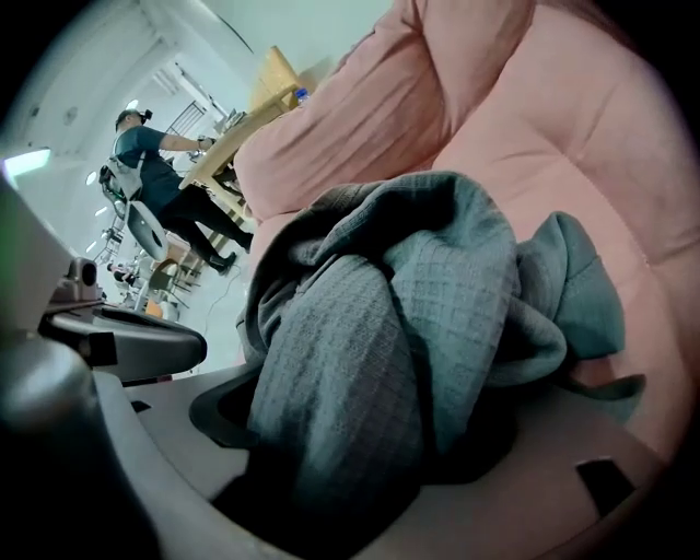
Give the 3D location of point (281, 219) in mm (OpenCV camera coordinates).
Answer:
(-123, -112, 283)

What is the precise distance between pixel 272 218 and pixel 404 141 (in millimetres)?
260

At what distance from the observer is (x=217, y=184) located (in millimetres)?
671

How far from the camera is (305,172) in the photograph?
0.710ft

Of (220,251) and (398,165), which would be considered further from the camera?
(220,251)

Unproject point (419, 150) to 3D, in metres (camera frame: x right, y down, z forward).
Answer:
(0.092, -0.169, 0.173)

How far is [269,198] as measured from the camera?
26.3 centimetres

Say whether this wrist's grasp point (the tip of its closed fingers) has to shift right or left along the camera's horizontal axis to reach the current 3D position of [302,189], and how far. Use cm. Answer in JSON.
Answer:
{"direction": "left", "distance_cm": 6.7}

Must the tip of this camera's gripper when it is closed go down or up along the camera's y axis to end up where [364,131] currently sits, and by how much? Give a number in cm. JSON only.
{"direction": "up", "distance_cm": 23.7}

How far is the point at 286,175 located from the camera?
0.733 feet

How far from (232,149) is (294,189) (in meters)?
0.81

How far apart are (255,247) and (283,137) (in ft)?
0.68

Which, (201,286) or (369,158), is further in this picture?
(201,286)

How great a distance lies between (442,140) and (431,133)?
0.057 feet

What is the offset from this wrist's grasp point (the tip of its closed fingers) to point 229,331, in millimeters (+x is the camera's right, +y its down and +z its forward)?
(-878, 334, 935)

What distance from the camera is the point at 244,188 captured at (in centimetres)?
27.5

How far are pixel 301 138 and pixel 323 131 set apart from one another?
33 mm

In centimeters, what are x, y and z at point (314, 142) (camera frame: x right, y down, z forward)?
(-4.6, -18.6, 18.4)

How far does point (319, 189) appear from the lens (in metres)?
0.24

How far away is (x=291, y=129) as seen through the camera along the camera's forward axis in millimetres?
179

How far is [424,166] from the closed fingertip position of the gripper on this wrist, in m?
0.25

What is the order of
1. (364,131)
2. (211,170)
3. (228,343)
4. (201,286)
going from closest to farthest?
(364,131), (211,170), (228,343), (201,286)

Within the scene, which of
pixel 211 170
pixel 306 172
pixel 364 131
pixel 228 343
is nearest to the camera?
pixel 364 131

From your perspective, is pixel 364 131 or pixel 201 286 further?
pixel 201 286

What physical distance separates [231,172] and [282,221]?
0.93 m

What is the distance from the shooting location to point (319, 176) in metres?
0.22

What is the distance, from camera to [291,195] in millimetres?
250
